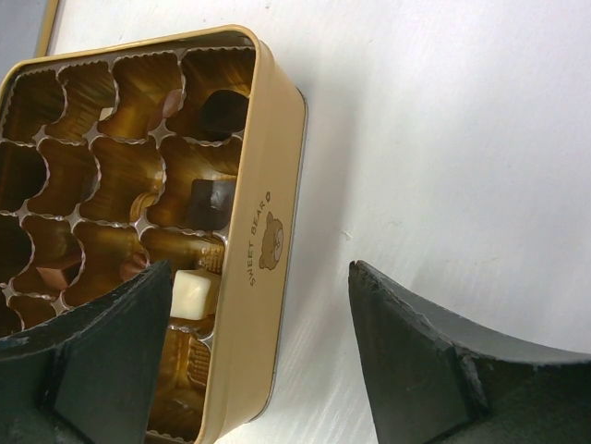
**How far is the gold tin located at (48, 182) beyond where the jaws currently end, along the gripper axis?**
7.8cm

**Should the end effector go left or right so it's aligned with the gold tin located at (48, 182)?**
left

